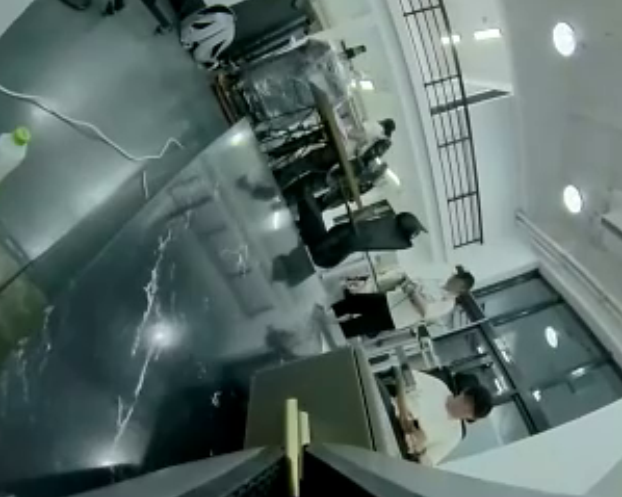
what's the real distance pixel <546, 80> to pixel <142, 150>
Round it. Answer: About 694 centimetres
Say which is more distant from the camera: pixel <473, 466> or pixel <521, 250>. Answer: Pixel <521, 250>
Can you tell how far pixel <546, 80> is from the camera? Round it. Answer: About 496 centimetres
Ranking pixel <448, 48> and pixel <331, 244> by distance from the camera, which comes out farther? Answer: Pixel <448, 48>
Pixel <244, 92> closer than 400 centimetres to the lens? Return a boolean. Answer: True
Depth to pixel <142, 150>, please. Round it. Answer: About 118 centimetres
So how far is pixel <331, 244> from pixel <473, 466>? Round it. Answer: About 389 centimetres
